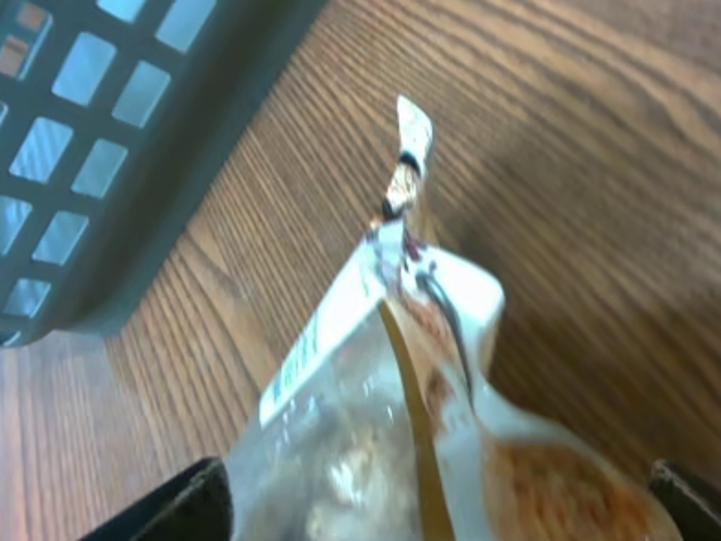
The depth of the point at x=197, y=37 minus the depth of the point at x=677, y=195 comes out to 105 millimeters.
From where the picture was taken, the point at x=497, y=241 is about 177 millimeters away.
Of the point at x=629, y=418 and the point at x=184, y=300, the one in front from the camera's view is the point at x=629, y=418.
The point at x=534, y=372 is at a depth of 157 millimeters.
